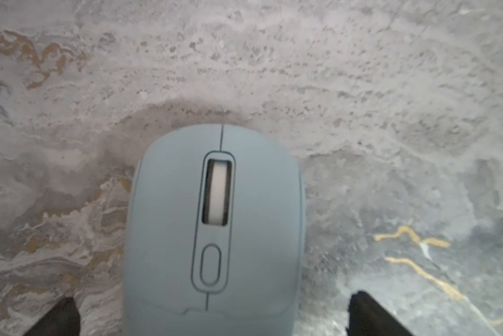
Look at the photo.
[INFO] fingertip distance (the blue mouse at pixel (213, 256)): 2.2 cm.
